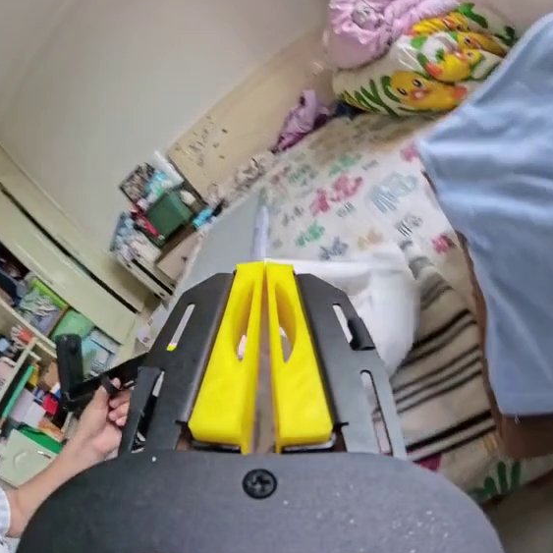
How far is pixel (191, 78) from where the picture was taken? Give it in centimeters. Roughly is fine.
Around 200 cm.
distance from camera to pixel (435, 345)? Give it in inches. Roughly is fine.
15 in from the camera.
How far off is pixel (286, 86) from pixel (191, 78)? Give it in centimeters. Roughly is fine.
Roughly 86 cm in a straight line.
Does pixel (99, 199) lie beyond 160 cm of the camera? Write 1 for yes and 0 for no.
1
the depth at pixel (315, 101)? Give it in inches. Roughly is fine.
Roughly 71 in.
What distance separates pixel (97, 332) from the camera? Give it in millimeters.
Looks like 2497 mm.
